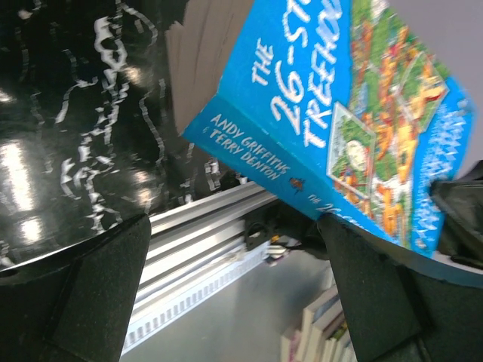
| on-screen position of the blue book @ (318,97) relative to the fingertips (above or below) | above |
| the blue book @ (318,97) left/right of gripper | right |
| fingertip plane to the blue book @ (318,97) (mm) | 29 |
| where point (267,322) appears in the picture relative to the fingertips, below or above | below |
